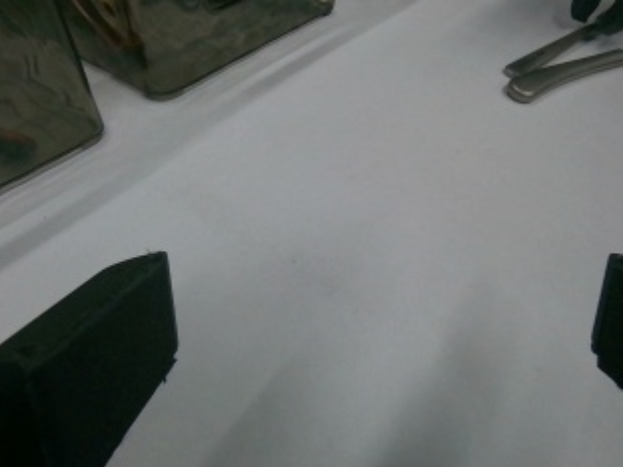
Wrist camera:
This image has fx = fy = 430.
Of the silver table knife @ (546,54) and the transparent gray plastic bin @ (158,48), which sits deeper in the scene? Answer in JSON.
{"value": "silver table knife"}

